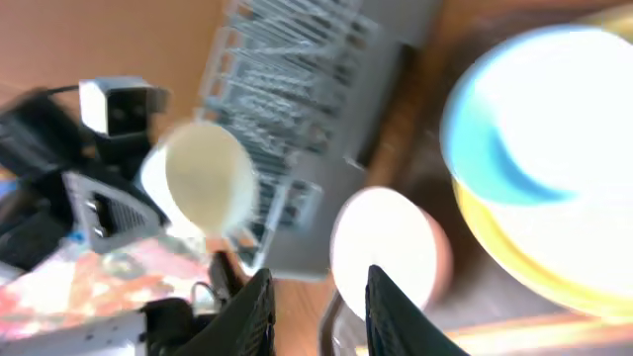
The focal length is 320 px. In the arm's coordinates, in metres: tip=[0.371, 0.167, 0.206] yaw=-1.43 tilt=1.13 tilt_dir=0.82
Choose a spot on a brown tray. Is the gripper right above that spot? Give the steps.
Brown tray: at (491, 311)
Where the gripper would land: (558, 295)
Offset right in the image ≈ -0.054 m
Offset up in the image ≈ -0.012 m
Image right, in the arm's axes = (cos(yaw), sin(yaw)) = (cos(-1.43), sin(-1.43)) = (0.140, -0.990)
Image up, in the arm's axes = (-sin(yaw), cos(yaw)) = (0.990, 0.140)
Move = offset right × image right + offset up × image up = -0.054 × (0.140, -0.990) + (-0.012) × (0.990, 0.140) = (-0.019, 0.052) m
Target = tip + move = (0.371, 0.167) + (-0.019, 0.052) = (0.352, 0.219) m
Length of the move = √((-0.019)² + 0.052²) = 0.055 m
Lined up (within 0.02 m)? 0.055 ≥ 0.02, so no
